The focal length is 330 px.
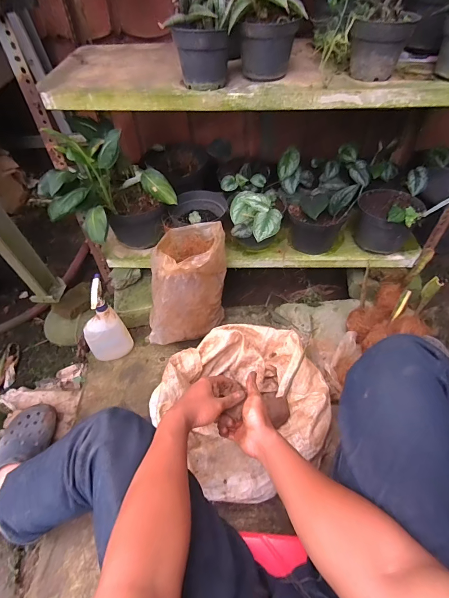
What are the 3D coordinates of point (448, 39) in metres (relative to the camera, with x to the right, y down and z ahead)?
(0.429, -0.497, 0.629)

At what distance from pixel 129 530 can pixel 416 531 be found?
0.32 metres

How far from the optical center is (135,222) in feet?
3.59

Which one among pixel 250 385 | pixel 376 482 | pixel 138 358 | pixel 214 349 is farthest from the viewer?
pixel 138 358

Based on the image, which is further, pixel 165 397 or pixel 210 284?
pixel 210 284

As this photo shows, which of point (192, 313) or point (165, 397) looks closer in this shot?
point (165, 397)

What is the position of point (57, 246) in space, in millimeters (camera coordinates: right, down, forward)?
(-721, -227, 1417)

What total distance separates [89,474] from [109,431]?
0.06 m

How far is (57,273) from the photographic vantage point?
4.761ft

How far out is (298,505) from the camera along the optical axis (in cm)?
43.4

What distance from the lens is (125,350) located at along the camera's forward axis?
948mm

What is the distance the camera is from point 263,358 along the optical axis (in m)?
0.88

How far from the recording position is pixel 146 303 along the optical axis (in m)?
1.03

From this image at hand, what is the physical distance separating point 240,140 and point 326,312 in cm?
70.4

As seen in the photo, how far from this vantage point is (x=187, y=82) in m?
0.68

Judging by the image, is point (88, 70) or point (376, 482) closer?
point (376, 482)

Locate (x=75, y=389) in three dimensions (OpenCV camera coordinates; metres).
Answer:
(-0.435, 0.263, 0.957)

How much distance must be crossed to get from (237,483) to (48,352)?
752 millimetres

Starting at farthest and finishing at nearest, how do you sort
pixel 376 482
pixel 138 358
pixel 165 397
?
pixel 138 358, pixel 165 397, pixel 376 482

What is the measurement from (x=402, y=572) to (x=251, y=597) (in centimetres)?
18.2

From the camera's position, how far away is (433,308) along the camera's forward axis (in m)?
1.10

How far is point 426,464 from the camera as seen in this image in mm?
399

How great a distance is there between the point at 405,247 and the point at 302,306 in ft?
1.15
